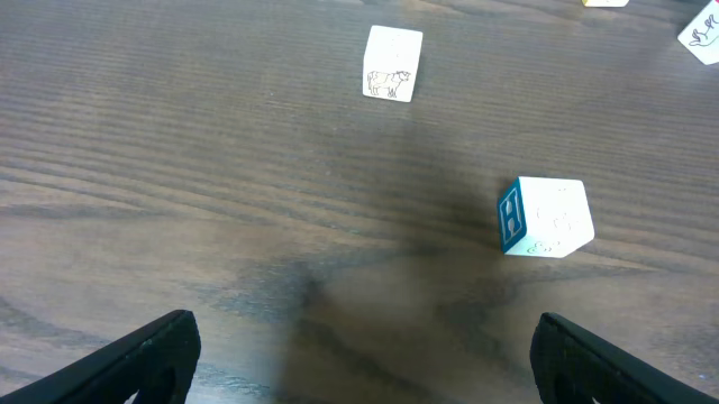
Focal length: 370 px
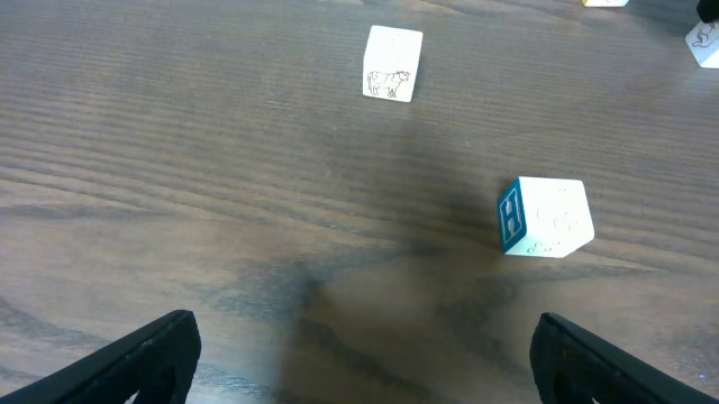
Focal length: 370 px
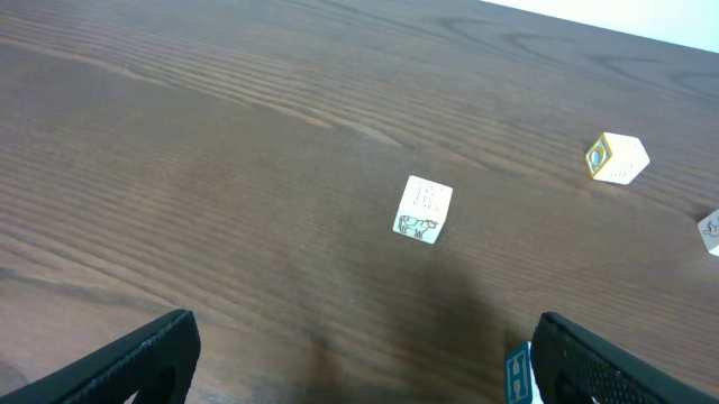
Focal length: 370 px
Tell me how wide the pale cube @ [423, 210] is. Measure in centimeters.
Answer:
3.0 cm
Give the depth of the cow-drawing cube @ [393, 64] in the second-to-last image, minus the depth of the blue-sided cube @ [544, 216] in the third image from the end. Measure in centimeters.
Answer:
3.8 cm
